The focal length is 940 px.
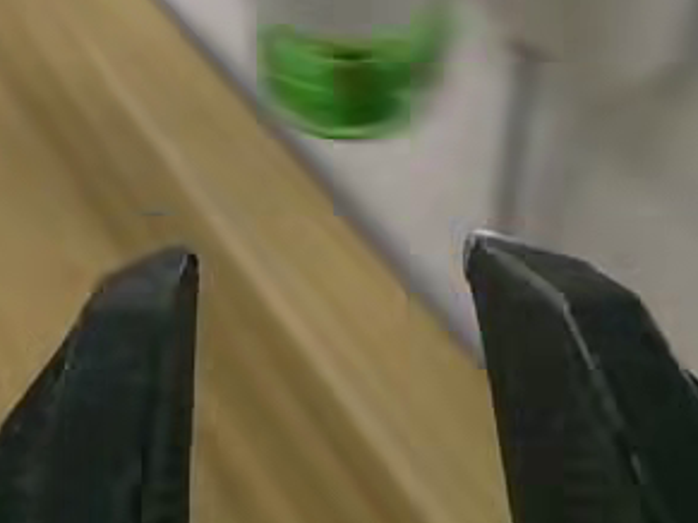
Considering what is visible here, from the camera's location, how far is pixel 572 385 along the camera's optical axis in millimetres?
75

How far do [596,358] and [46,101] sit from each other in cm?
47.6

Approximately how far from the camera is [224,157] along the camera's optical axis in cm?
46.6

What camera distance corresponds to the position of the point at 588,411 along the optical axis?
2.86 inches

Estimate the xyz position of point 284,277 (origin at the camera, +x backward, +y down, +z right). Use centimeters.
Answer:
(-41.2, 0.7, -2.9)

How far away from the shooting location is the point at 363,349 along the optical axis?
38.4 cm

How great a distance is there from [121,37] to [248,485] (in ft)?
0.994

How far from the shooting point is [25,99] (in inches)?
19.84

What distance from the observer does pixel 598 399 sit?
0.237 feet

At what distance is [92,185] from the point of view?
45.6cm

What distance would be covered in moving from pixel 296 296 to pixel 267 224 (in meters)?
0.046

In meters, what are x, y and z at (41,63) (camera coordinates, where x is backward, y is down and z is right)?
(-0.525, -0.114, -0.179)

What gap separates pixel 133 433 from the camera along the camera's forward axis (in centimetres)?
6.7

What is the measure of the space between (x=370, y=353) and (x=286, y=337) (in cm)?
3.5

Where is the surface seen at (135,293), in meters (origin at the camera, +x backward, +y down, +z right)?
(-0.083, 0.003, -0.019)

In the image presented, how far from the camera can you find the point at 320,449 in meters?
0.355
